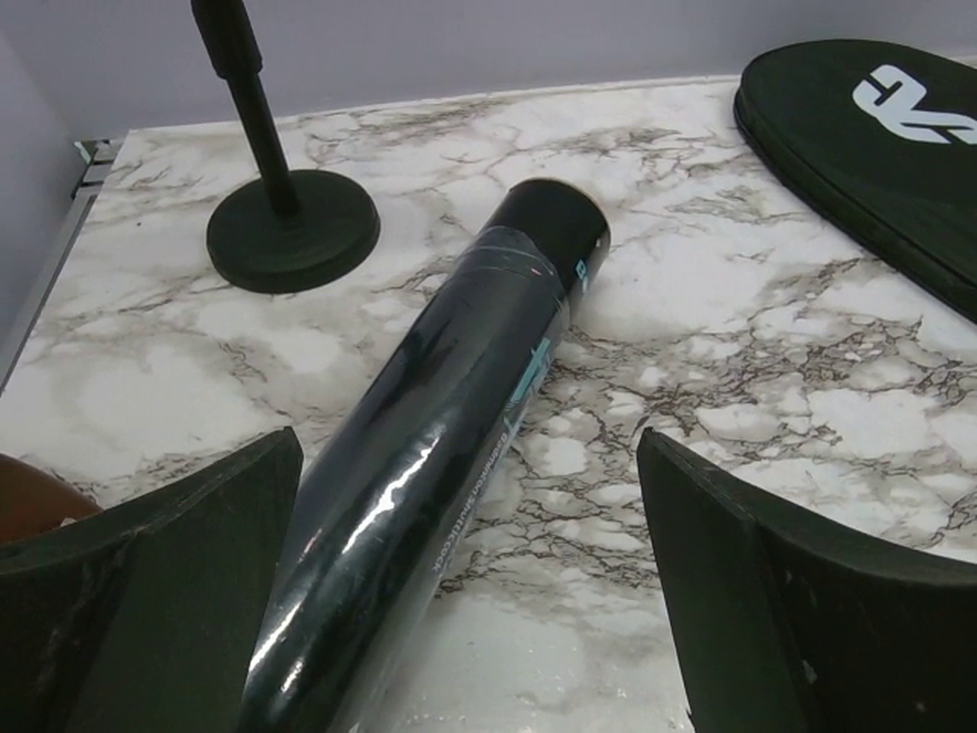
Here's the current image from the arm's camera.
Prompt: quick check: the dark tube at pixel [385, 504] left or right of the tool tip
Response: left

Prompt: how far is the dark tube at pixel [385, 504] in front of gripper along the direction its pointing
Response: 0.7 inches

